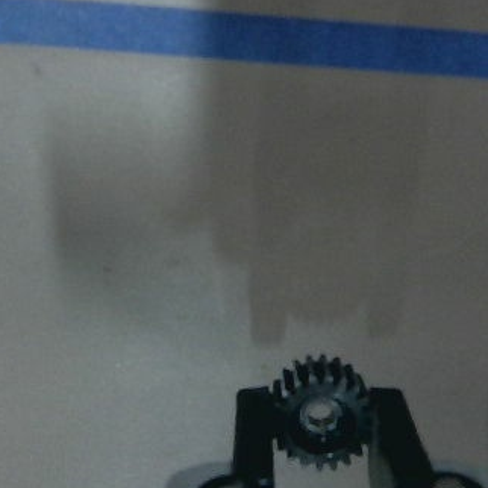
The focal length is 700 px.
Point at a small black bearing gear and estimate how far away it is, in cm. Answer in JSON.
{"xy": [319, 396], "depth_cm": 14.8}
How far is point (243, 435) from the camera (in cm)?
13.3
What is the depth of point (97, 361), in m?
0.176
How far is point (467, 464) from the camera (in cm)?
19.2
